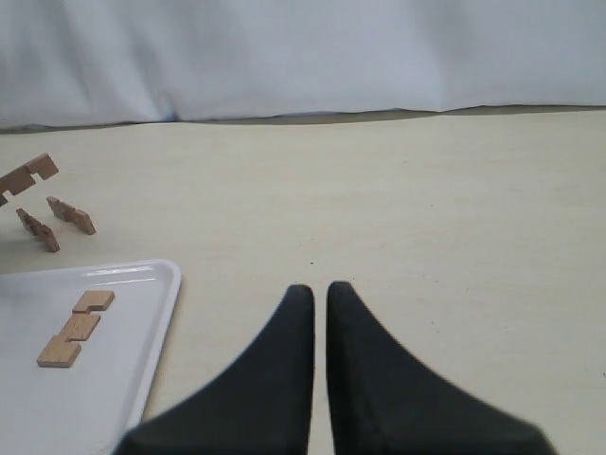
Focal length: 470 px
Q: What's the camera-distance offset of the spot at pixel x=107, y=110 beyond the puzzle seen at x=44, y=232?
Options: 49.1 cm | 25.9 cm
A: 25.9 cm
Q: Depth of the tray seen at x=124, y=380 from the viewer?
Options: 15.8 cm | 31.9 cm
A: 31.9 cm
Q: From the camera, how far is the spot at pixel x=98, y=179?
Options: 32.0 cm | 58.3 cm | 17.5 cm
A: 58.3 cm
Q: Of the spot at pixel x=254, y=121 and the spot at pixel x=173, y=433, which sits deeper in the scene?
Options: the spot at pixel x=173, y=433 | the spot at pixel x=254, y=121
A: the spot at pixel x=254, y=121
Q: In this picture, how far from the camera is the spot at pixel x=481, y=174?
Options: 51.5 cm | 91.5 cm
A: 51.5 cm
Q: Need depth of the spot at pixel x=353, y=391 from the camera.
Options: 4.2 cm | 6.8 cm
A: 6.8 cm
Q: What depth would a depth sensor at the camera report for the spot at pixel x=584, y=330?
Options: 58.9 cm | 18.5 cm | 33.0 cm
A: 33.0 cm
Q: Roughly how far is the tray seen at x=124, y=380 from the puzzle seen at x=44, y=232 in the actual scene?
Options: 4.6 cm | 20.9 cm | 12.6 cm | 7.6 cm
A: 20.9 cm
